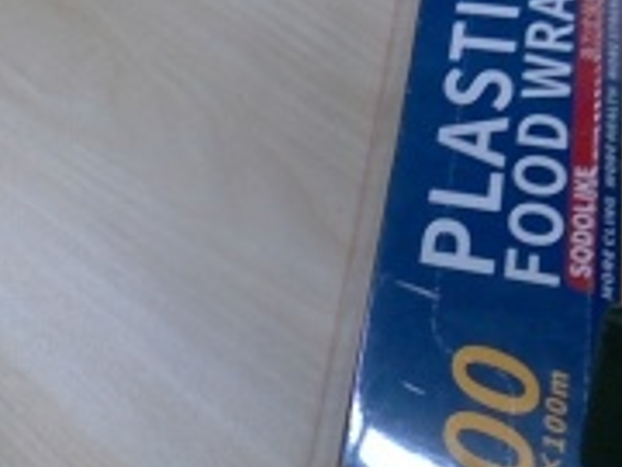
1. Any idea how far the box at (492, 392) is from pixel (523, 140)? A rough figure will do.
around 6 cm
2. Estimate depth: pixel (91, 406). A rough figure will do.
around 18 cm
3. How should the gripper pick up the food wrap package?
Grip it gently across its narrow sides, without crushing it.
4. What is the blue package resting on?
It is resting on a light surface with a wood-grain look.
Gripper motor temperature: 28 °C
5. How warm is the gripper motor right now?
28 °C
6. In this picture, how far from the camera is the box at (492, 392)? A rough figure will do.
around 14 cm
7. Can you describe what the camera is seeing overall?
A blue package labelled as plastic food wrap, with white and yellow lettering and a red strip, fills the right side of the view. The rest is mostly a pale wood-grain surface. A dark shape shows at the lower right edge.
